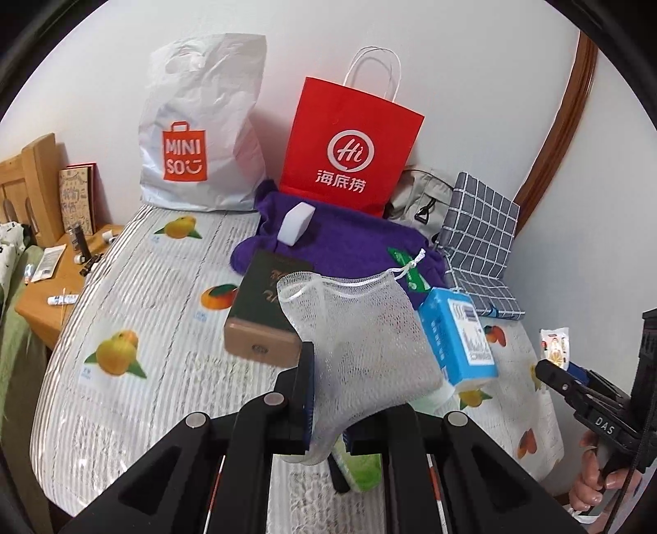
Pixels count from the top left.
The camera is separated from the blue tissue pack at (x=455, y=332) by 32 centimetres.
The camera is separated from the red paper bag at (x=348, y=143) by 40 centimetres.
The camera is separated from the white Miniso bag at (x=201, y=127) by 28 centimetres.
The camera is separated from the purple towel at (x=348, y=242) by 48 centimetres.
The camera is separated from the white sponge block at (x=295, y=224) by 38 centimetres.
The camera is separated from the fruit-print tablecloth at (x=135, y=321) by 25 centimetres.
